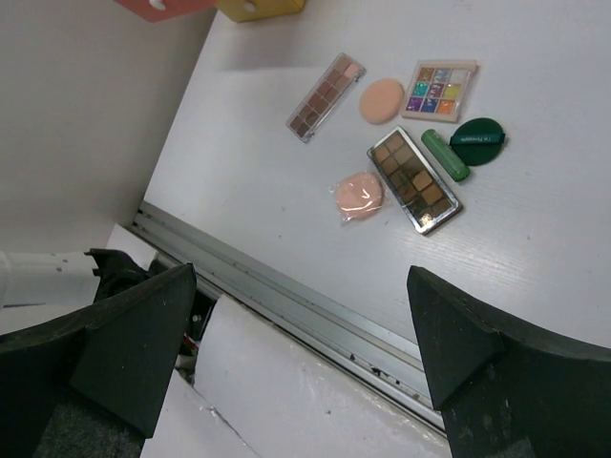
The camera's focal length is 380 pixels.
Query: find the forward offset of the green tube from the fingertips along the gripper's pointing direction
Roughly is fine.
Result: Roughly 10 inches.
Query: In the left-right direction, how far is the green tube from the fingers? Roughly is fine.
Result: Right: 5 inches.
